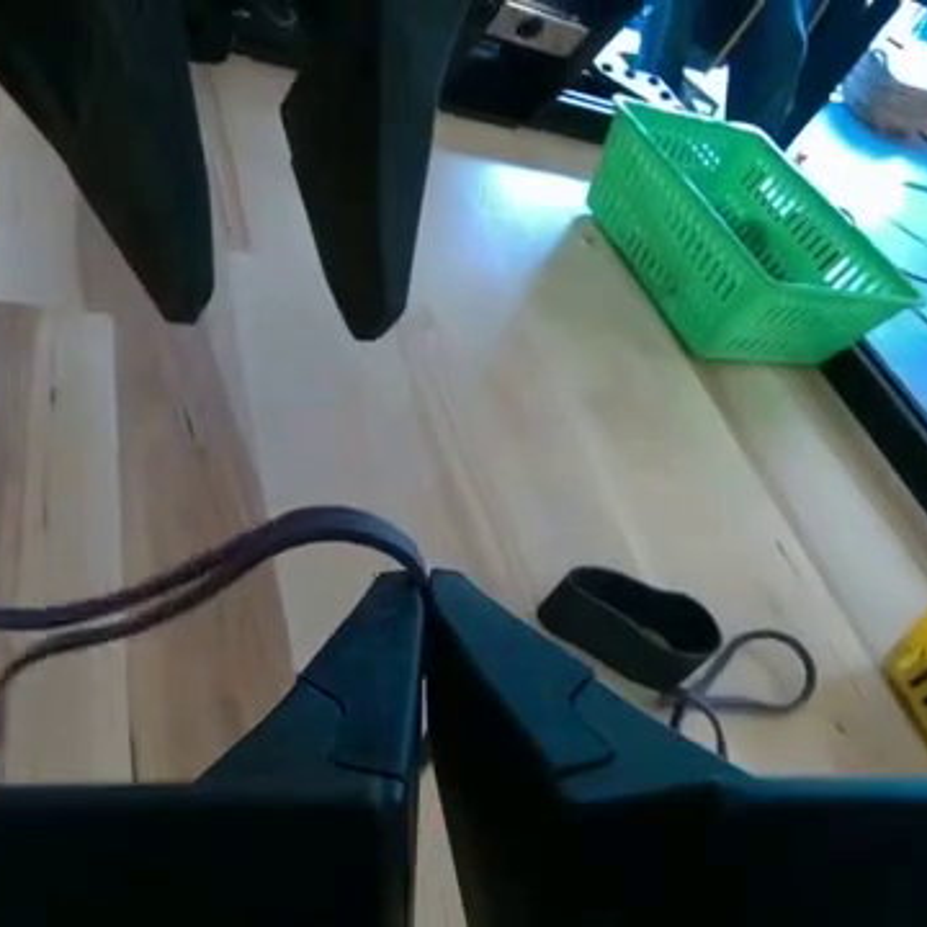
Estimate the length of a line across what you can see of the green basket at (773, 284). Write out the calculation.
Physical span: about 15.8 cm
Edge pixels: (614, 130), (836, 352)
Apparent span = sqrt((836 - 614)^2 + (352 - 130)^2) = 314 px
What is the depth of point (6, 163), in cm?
32.2
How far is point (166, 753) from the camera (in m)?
0.199
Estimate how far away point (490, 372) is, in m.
0.340
